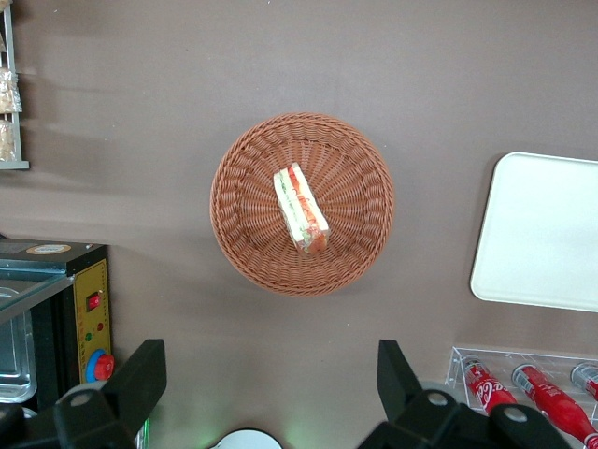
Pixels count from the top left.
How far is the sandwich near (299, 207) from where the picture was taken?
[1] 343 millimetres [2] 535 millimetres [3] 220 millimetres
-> 2
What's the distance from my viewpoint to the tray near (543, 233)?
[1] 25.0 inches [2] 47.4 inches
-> 1
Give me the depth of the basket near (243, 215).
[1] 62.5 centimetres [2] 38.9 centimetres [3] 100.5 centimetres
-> 1
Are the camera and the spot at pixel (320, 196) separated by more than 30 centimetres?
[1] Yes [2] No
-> 1
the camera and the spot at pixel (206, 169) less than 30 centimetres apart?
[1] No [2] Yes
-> 1
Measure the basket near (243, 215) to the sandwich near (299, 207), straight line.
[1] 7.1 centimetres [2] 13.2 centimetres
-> 2
